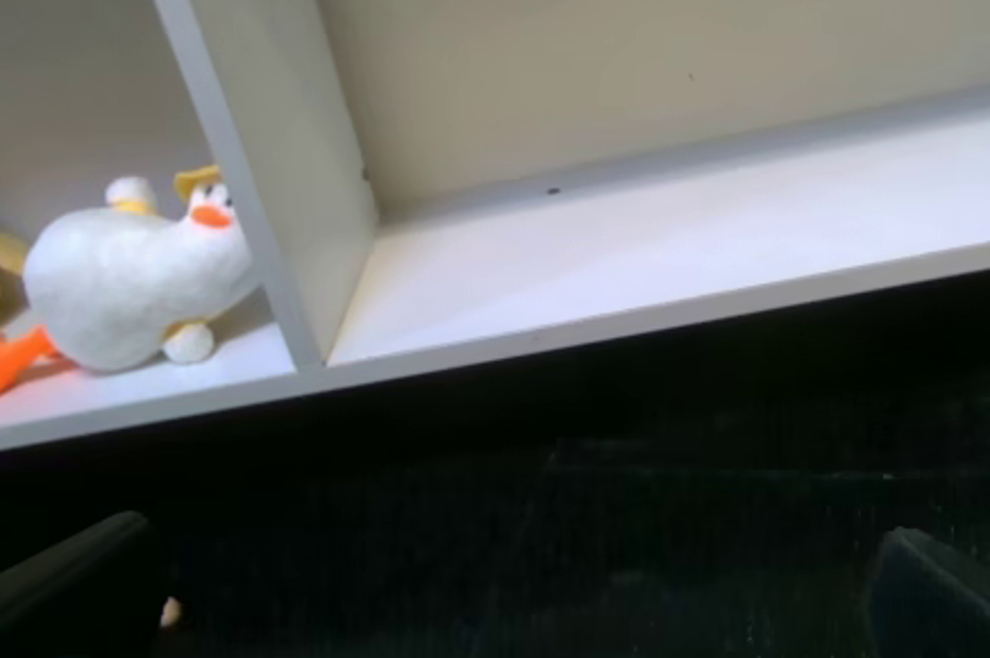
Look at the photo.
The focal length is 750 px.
how much do we shift the wrist sideways to center the fingers on the white duck plush located at (139, 275)
left 17.4 centimetres
how far in front of the tool tip is the white duck plush located at (139, 275), along the approach
22.3 centimetres
